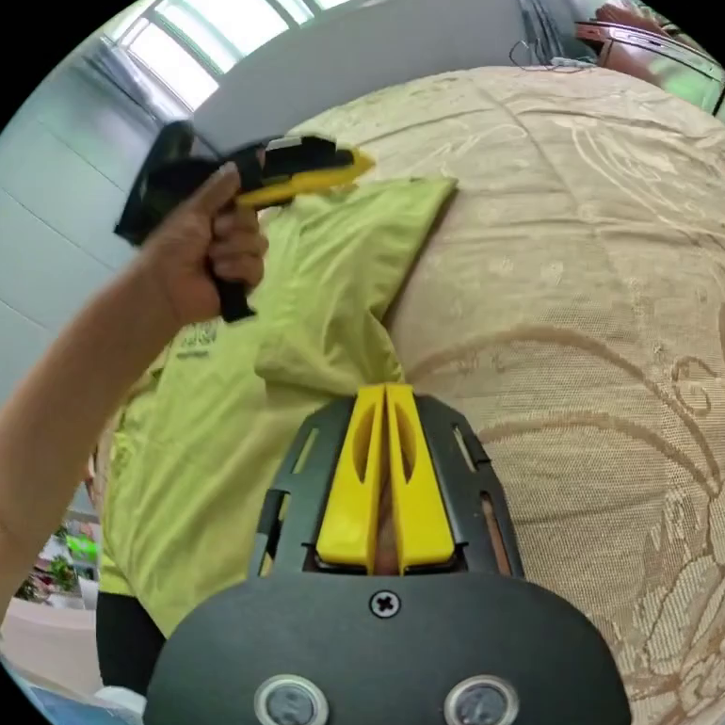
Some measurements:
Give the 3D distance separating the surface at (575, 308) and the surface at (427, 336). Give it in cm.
10.8 centimetres or so.
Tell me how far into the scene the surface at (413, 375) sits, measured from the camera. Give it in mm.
I'd estimate 175 millimetres.
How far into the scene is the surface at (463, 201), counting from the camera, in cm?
Looks like 24.1 centimetres.
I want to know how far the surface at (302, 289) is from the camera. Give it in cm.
Close to 27.7 centimetres.
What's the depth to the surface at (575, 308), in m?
Its depth is about 0.142 metres.
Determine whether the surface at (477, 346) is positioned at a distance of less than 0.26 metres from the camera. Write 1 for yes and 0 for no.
1
